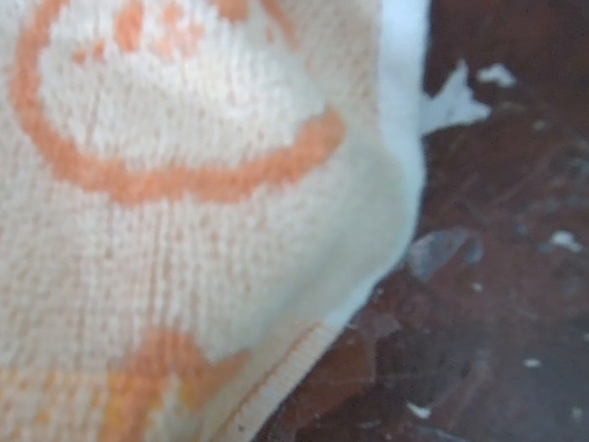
### Is the surface at (295, 384) at less than 60 mm from the camera? Write 1 for yes and 0 for no.
0

### i need the depth for the surface at (417, 433)
The surface at (417, 433) sits about 86 mm away.

### What distance is the surface at (384, 111) from the camera at?
Its depth is about 70 mm.

